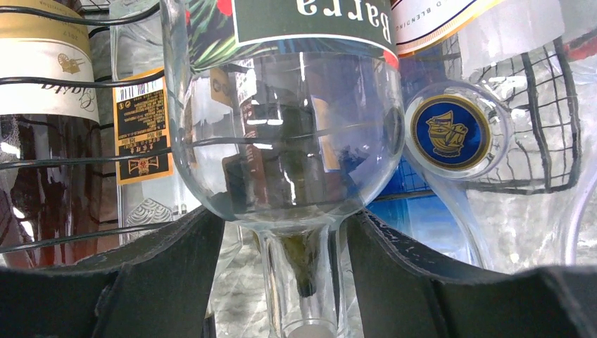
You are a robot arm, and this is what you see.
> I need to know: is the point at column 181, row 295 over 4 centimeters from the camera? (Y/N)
Y
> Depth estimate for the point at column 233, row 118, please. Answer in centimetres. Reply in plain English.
I'd estimate 9.3 centimeters.
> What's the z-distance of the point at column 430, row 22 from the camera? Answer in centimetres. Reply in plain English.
11.2 centimeters from the camera.
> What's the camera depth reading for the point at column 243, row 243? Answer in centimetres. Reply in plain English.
Estimated at 27.2 centimeters.
